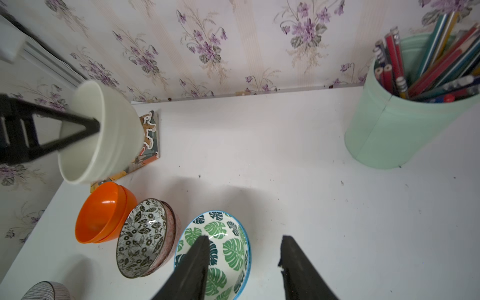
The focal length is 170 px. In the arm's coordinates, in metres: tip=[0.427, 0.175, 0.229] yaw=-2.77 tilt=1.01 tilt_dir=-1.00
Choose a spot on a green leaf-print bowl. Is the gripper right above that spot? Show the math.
Green leaf-print bowl: pixel (215, 224)
Going straight down, the gripper lands at: (281, 249)
Gap right in the image ≈ -0.107 m
Gap up in the image ≈ 0.034 m
Image right, in the arm's axes = (cos(yaw), sin(yaw)) = (cos(-2.77), sin(-2.77)) = (-0.932, -0.363)
Image up, in the arm's axes = (-sin(yaw), cos(yaw)) = (0.363, -0.932)
Move = gap right × image right + gap up × image up = -0.107 × (-0.932, -0.363) + 0.034 × (0.363, -0.932) = (0.112, 0.007) m
Target = tip + move = (0.427, 0.175) + (0.112, 0.007) = (0.539, 0.182) m
Length of the move = √(0.112² + 0.007²) = 0.112 m
Lined up (within 0.02 m)? 0.112 ≥ 0.02, so no
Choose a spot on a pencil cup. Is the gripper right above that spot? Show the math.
Pencil cup: pixel (394, 125)
Going straight down, the gripper lands at: (281, 249)
Gap right in the image ≈ 0.158 m
Gap up in the image ≈ 0.122 m
Image right, in the arm's axes = (cos(yaw), sin(yaw)) = (cos(-2.77), sin(-2.77)) = (-0.932, -0.363)
Image up, in the arm's axes = (-sin(yaw), cos(yaw)) = (0.363, -0.932)
Move = gap right × image right + gap up × image up = 0.158 × (-0.932, -0.363) + 0.122 × (0.363, -0.932) = (-0.103, -0.171) m
Target = tip + move = (0.427, 0.175) + (-0.103, -0.171) = (0.324, 0.004) m
Length of the move = √((-0.103)² + (-0.171)²) = 0.200 m
Lined up (within 0.02 m)? 0.200 ≥ 0.02, so no
